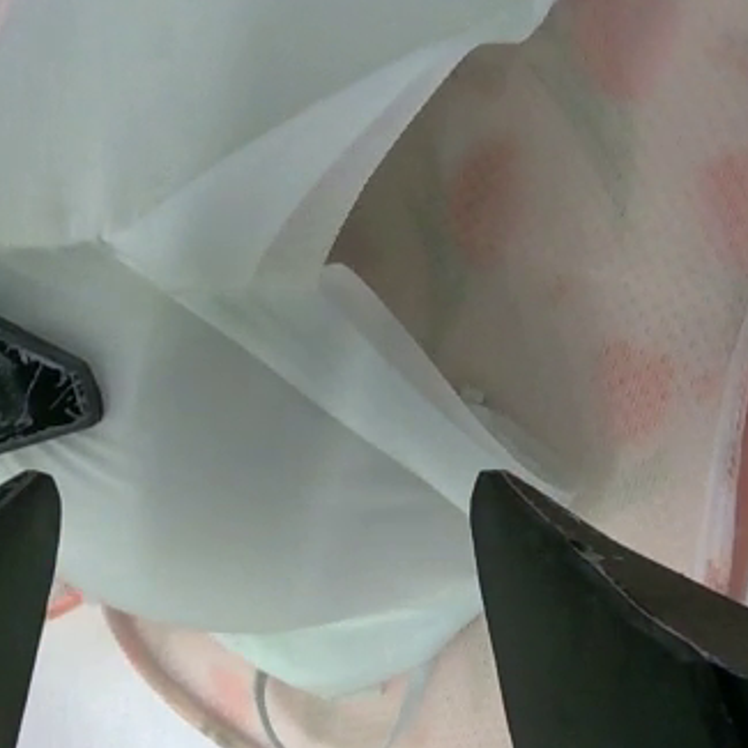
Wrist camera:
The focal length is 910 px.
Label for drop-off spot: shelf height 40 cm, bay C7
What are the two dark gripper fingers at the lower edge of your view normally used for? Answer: They are normally used for grasping and holding objects.
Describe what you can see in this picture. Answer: A pale, whitish-green folded sheet of thin material lies over a beige fabric with blurry pink and green patches, with dark gripper fingers at the lower edge.
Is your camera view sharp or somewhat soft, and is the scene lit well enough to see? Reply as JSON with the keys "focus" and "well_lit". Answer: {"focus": "somewhat soft", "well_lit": true}
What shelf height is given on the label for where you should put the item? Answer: The label gives a shelf height of 40 cm.
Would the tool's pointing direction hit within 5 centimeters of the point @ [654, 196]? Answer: nope
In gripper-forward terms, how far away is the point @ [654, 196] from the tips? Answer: 6.2 centimeters
